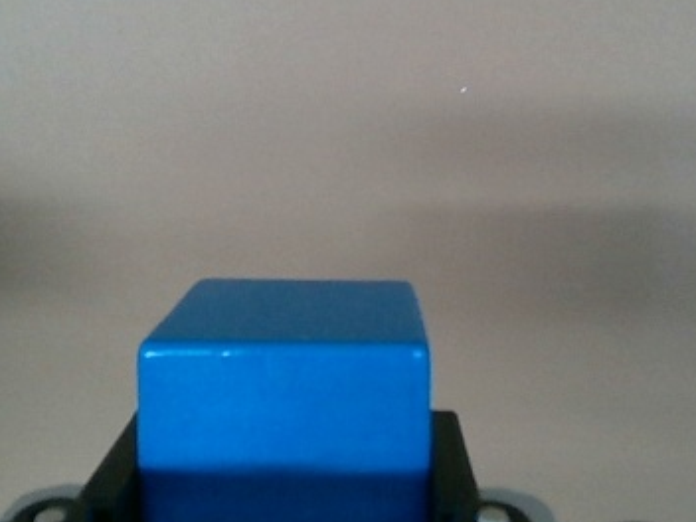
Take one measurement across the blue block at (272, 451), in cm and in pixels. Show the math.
True size ~ 5.1 cm
Endpoints: (137, 450), (429, 453)
Size in pixels = sqrt((429 - 137)**2 + (453 - 450)**2) = 292 px
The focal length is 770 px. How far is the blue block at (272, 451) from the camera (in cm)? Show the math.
Depth = focal length * true size / size in pixels = 770 * 5.1 / 292 = 13.4 cm
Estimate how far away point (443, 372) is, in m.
0.439
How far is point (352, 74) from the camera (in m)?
0.406
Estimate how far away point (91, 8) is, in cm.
40.5
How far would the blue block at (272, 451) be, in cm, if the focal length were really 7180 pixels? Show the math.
Depth = focal length * true size / size in pixels = 7180 * 5.1 / 292 = 125.4 cm
